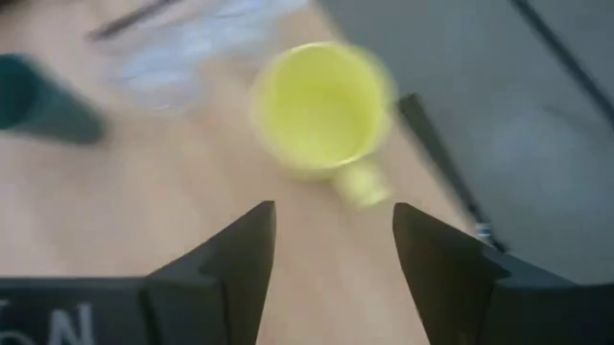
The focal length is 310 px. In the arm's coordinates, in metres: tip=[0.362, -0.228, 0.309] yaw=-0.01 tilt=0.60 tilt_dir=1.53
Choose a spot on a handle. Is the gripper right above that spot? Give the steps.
Handle: at (363, 191)
Going straight down, the gripper lands at: (310, 243)
Error right in the image ~ 0.045 m
Error up in the image ~ 0.044 m
Image right, in the arm's axes = (cos(yaw), sin(yaw)) = (cos(-0.01), sin(-0.01)) = (1.000, -0.010)
Image up, in the arm's axes = (-sin(yaw), cos(yaw)) = (0.010, 1.000)
Move = error right * image right + error up * image up = 0.045 * (1.000, -0.010) + 0.044 * (0.010, 1.000) = (0.045, 0.044) m
New position = tip + move = (0.362, -0.228) + (0.045, 0.044) = (0.407, -0.184) m
Length of the move = sqrt(0.045**2 + 0.044**2) = 0.063 m
Lined up (within 0.02 m)? 0.063 >= 0.02, so no
